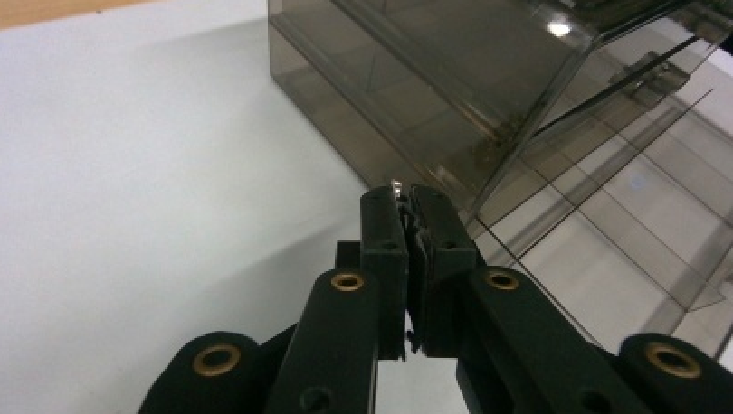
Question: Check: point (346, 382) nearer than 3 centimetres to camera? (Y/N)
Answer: N

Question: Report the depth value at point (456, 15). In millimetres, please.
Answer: 104 millimetres

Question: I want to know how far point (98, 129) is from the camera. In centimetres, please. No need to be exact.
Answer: 17 centimetres

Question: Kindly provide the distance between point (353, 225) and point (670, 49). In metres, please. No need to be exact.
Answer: 0.14 metres

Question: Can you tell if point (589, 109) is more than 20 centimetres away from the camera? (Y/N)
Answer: N

